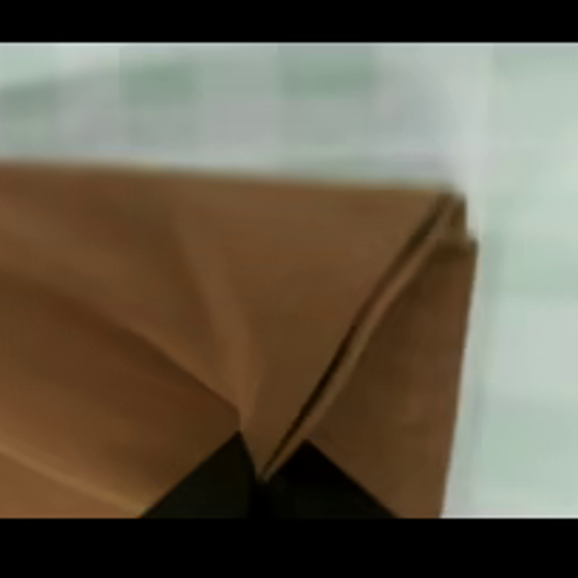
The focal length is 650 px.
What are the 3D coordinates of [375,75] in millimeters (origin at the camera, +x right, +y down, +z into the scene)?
(31, -77, 240)

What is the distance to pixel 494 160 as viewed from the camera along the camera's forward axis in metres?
0.229

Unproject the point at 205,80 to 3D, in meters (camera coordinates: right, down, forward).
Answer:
(-0.035, -0.086, 0.271)

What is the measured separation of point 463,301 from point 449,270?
0.043ft

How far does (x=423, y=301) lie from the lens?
253 mm

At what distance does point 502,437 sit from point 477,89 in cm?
13.1

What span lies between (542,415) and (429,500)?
5.9cm

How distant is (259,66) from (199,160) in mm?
47

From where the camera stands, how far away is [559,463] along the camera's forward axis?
24.9cm

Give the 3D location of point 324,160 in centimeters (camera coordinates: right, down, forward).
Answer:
(1.4, -5.0, 25.7)

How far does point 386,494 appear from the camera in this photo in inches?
10.35

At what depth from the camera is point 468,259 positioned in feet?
0.802

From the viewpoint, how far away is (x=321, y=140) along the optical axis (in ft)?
0.840

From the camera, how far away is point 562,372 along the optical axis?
23.9cm

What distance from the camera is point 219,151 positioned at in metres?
0.276

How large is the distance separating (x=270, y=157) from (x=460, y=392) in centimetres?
12.2

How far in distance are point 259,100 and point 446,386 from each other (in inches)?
5.37

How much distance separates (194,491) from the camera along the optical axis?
0.458ft
